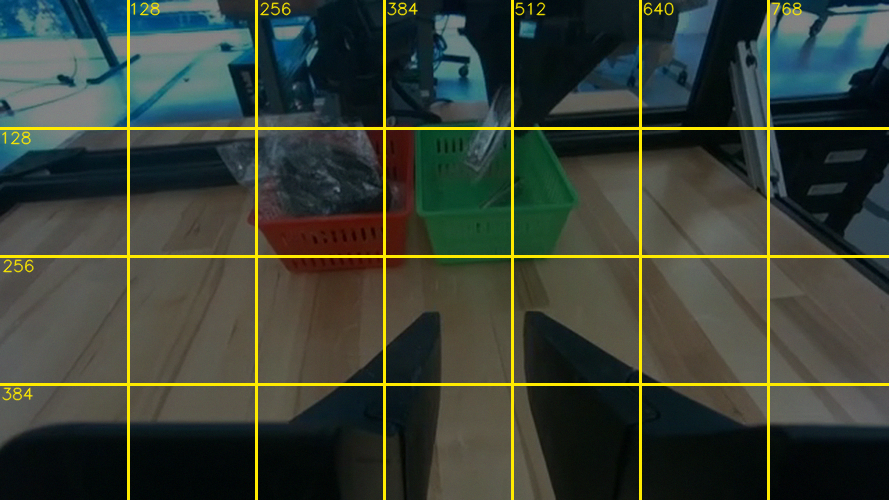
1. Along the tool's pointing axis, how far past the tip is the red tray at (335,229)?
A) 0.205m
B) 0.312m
A
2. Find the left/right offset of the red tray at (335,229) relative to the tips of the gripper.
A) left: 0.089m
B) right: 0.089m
A
